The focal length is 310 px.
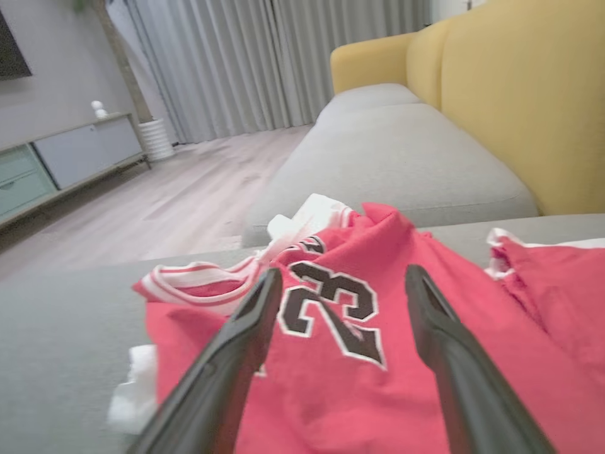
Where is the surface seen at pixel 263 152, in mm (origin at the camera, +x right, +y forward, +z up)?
(-318, 2695, 609)

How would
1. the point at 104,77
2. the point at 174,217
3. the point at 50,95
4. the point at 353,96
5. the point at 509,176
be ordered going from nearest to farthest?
the point at 509,176 < the point at 174,217 < the point at 353,96 < the point at 50,95 < the point at 104,77

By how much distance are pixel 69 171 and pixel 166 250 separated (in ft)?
4.404

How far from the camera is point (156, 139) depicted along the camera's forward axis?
315.8 centimetres

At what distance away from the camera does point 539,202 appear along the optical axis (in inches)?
20.83

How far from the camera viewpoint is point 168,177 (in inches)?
101.91

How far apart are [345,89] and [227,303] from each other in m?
2.685

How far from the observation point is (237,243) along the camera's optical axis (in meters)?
1.305

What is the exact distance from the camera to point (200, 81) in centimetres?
361.7

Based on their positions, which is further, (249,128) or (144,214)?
(249,128)

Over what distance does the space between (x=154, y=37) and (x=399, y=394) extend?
4208mm

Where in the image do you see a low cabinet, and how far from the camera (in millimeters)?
[31,164], 2012 millimeters

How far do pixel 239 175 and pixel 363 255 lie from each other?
204.3 centimetres

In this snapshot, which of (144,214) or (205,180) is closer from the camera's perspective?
(144,214)

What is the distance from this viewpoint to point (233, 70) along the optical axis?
3.510 meters

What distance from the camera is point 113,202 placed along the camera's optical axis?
88.85 inches

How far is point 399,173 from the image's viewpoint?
60.8 centimetres

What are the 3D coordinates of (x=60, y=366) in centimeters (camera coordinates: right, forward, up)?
(-21.8, 28.9, -12.5)
